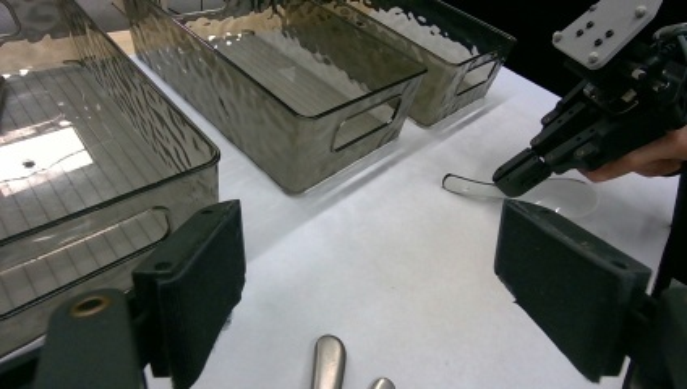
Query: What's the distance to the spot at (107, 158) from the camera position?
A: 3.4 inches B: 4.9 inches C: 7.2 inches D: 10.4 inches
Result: D
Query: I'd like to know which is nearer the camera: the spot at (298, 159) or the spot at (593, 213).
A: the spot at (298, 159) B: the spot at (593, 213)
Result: A
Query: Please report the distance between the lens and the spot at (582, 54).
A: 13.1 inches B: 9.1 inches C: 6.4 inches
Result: B
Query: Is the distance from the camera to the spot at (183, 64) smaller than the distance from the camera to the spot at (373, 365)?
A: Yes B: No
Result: B
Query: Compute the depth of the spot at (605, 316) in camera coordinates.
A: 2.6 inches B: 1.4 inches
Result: A
